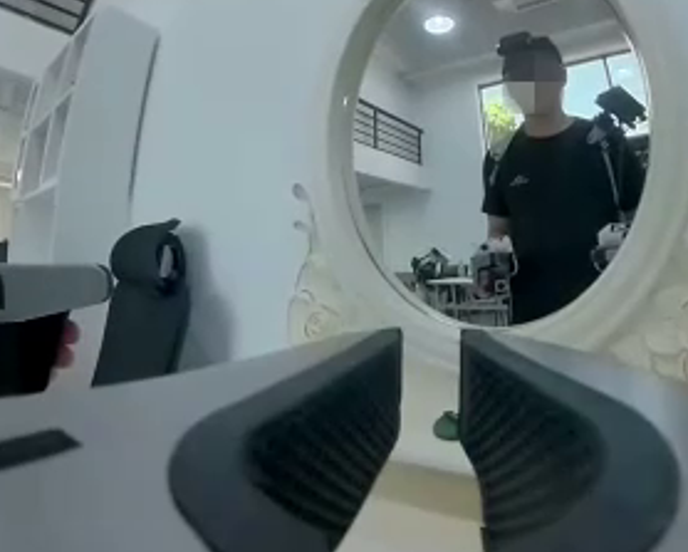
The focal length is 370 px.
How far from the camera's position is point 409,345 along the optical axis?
49.3cm

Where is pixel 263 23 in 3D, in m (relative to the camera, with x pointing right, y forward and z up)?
(-0.214, 0.740, 0.559)

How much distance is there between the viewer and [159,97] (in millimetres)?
1151

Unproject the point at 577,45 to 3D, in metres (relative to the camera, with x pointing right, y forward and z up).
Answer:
(0.298, 0.353, 0.287)

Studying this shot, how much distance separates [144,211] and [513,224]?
43.97 inches

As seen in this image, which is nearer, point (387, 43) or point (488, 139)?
point (488, 139)

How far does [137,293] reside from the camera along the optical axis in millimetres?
943

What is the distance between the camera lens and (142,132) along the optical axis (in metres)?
1.231

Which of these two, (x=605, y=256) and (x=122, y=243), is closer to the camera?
(x=605, y=256)

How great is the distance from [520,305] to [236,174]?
621 millimetres

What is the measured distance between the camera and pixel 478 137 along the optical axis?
47.4 centimetres

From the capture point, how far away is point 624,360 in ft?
1.089

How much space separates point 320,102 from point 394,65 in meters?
0.140

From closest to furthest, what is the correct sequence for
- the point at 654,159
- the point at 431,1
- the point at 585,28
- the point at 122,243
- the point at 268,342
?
1. the point at 654,159
2. the point at 585,28
3. the point at 431,1
4. the point at 268,342
5. the point at 122,243

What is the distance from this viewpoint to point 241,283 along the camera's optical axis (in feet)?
2.613

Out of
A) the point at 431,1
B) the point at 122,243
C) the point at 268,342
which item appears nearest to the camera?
the point at 431,1

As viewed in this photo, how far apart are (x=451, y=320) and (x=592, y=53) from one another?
404 millimetres

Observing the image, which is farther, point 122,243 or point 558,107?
point 122,243

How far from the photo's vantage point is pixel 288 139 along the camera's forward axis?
0.662 m

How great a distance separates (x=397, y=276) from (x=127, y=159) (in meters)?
1.143

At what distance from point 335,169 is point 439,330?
29.1 cm

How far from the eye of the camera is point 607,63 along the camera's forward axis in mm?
329

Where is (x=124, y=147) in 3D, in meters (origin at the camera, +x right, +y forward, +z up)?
(-0.784, 1.222, 0.397)
